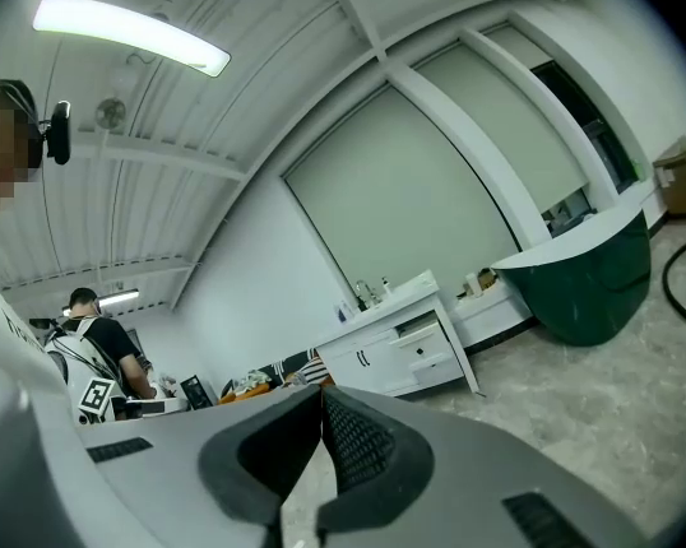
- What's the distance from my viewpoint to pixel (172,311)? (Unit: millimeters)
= 3417
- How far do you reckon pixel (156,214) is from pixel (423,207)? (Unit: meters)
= 2.866
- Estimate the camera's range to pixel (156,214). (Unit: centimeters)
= 163.3
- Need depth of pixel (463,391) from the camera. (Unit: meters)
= 1.070
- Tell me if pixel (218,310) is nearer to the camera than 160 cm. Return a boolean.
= false
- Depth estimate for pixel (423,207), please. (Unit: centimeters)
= 160.4
